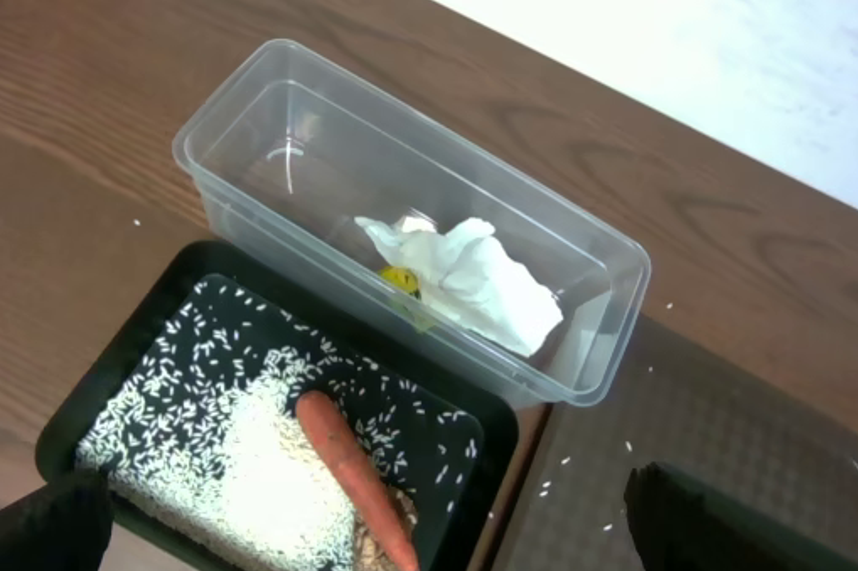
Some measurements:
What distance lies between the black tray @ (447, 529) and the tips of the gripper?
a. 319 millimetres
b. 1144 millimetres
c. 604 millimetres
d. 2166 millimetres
a. 319 millimetres
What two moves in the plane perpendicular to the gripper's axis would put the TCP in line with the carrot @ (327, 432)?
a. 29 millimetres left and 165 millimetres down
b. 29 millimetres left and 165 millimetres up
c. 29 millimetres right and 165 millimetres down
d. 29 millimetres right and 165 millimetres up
a. 29 millimetres left and 165 millimetres down
